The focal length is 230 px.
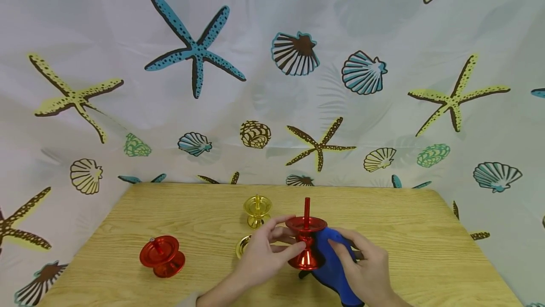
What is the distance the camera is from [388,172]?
0.707 m

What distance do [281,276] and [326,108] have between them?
43.8cm

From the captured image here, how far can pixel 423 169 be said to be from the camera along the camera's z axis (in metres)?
0.692

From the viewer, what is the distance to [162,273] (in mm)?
505

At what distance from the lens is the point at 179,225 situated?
0.605 m

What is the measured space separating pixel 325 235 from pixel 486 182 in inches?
19.57

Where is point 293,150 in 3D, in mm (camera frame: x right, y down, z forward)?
(15, -5, 629)

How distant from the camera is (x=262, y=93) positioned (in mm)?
504

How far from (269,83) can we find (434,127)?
0.439 metres

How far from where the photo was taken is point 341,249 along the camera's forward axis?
14.29 inches

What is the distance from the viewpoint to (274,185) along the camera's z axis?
747mm

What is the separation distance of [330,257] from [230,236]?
297 mm

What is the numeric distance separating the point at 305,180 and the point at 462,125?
0.453 meters

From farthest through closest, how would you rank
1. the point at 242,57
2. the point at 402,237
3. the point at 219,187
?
the point at 219,187
the point at 402,237
the point at 242,57

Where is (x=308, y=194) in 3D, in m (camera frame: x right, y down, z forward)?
(0.064, 0.147, 0.715)

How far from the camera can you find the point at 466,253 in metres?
0.574

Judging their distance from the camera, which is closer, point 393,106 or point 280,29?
point 280,29

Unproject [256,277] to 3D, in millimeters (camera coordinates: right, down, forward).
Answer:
(-46, 204, 333)

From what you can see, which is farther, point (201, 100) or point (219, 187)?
point (219, 187)

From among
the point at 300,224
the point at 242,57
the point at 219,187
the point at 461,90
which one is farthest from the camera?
the point at 219,187

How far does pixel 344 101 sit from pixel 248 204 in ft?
1.197

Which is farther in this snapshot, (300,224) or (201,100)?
(201,100)

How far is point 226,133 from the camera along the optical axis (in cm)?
59.4
